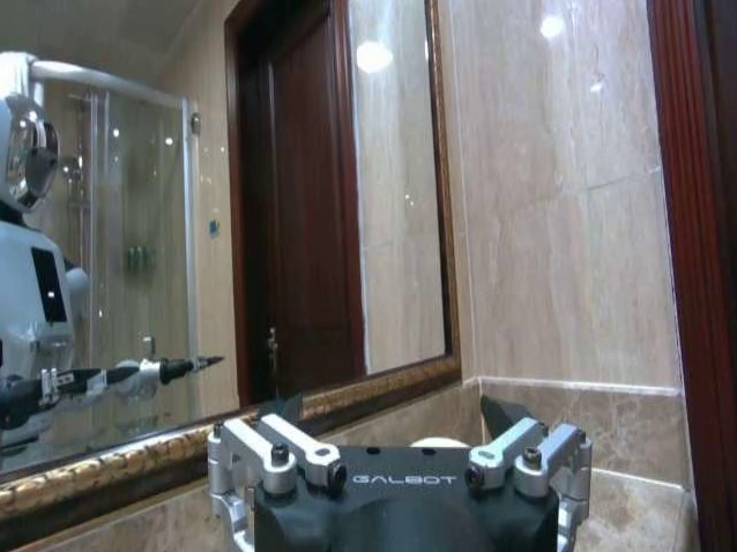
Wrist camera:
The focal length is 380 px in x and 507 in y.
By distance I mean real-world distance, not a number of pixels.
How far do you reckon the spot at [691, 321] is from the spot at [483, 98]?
Approximately 52.4 centimetres.
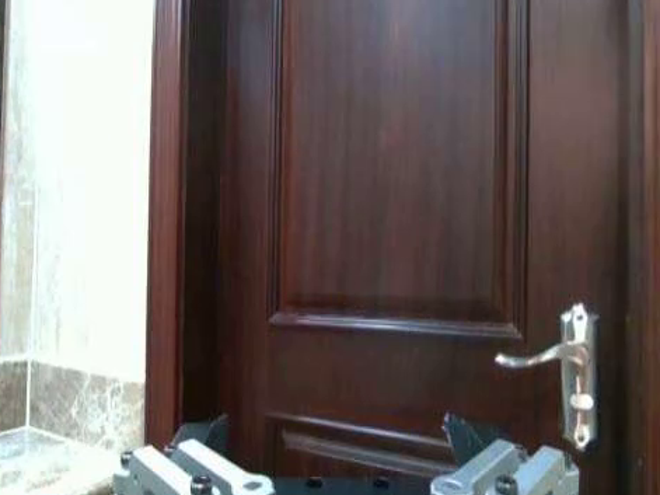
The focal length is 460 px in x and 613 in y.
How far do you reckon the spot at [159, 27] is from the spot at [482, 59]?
Approximately 55.8 centimetres.
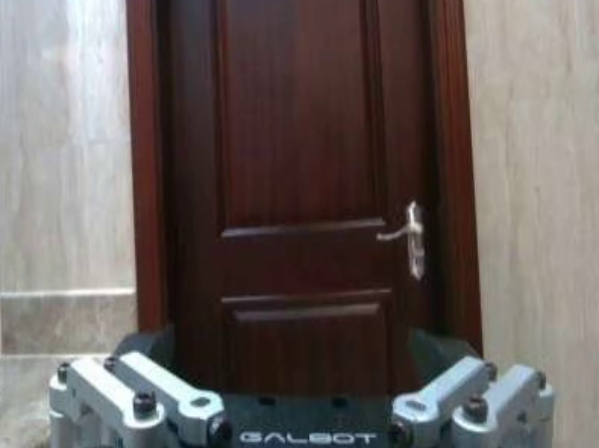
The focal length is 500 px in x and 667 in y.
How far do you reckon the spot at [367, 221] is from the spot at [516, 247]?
Approximately 34.0 centimetres.
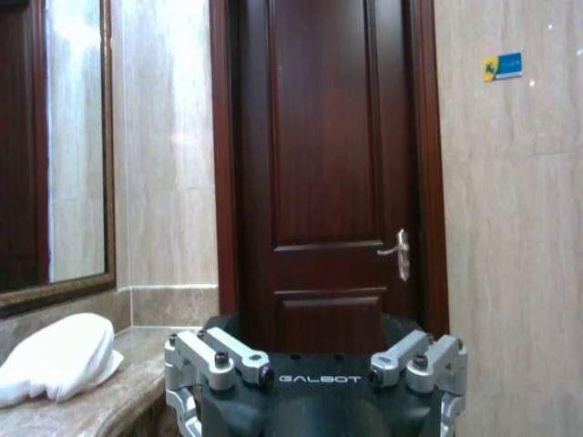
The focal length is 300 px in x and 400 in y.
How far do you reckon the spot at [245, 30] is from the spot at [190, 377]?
Approximately 124.5 centimetres.
